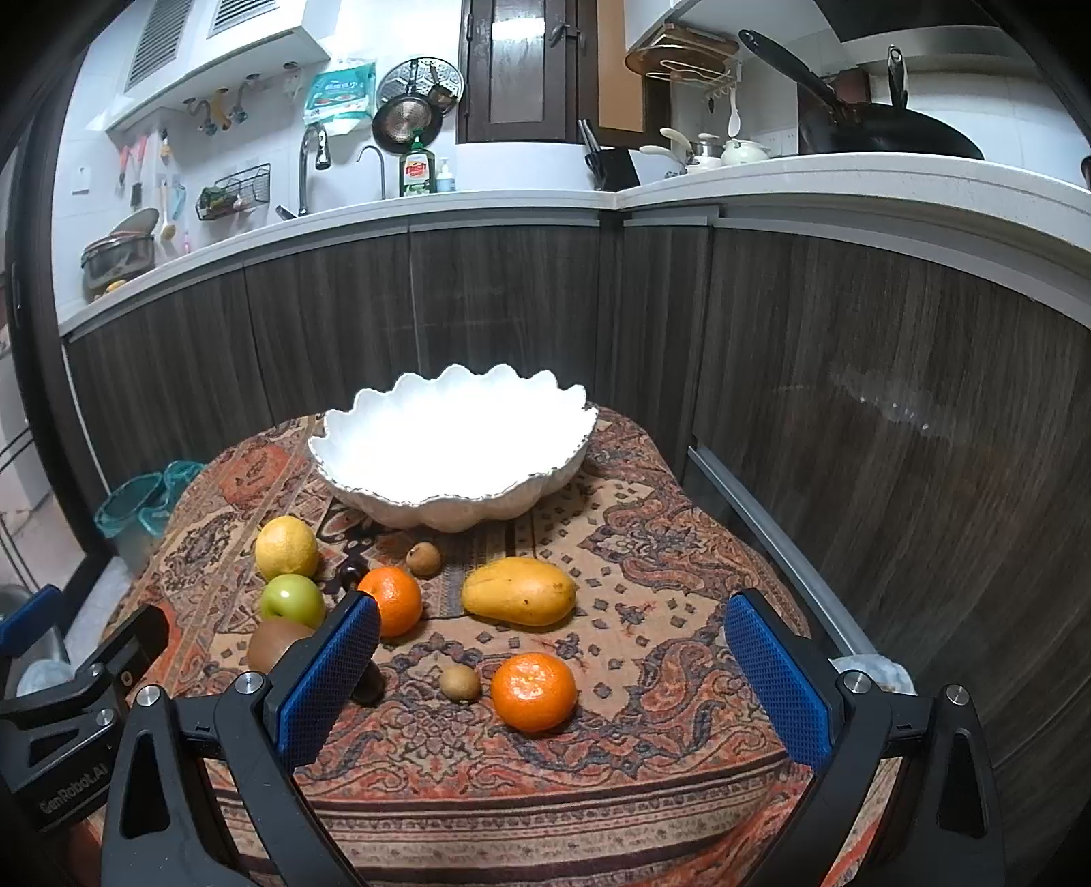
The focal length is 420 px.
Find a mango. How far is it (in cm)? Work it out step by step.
Location: (509, 589)
Edges: (513, 623), (525, 558)
Apparent size = √((525 - 513)² + (623 - 558)²) = 66 px
Actual size ≈ 4.4 cm
Depth = focal length × actual size / apparent size = 420 × 4.4 / 66 = 28.0 cm
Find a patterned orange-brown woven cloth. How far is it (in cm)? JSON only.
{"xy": [668, 780], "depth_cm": 16.8}
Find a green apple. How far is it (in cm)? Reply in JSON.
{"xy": [293, 598], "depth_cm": 22.8}
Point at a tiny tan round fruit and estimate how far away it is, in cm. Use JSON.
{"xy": [460, 681], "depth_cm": 21.0}
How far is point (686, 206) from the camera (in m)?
0.501
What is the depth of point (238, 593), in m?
0.264
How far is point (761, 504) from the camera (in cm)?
45.1
